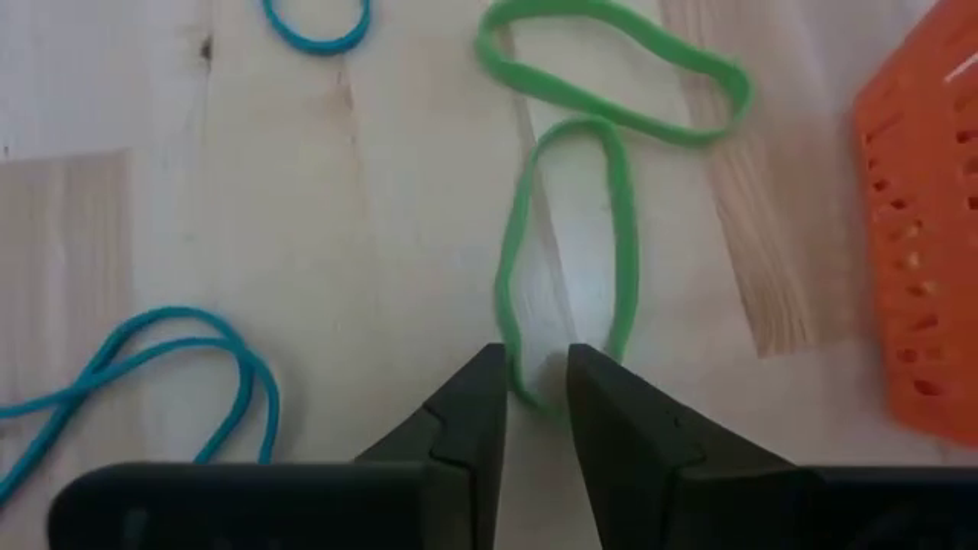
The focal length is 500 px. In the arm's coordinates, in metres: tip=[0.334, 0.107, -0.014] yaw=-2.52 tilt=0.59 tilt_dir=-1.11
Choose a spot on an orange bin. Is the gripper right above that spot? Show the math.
Orange bin: pixel (914, 112)
Spot straight below the gripper: (535, 365)
Error right in the picture ≈ 0.081 m
Error up in the picture ≈ 0.054 m
Picture right, in the arm's axes = (cos(yaw), sin(yaw)) = (cos(-2.52), sin(-2.52)) = (-0.813, -0.582)
Picture up, in the arm's axes = (-sin(yaw), cos(yaw)) = (0.582, -0.813)
Move = error right × picture right + error up × picture up = 0.081 × (-0.813, -0.582) + 0.054 × (0.582, -0.813) = (-0.034, -0.091) m
New position = tip + move = (0.334, 0.107) + (-0.034, -0.091) = (0.300, 0.016) m
Distance to move = √((-0.034)² + (-0.091)²) = 0.097 m
Lined up (within 0.02 m)? 0.097 ≥ 0.02, so no
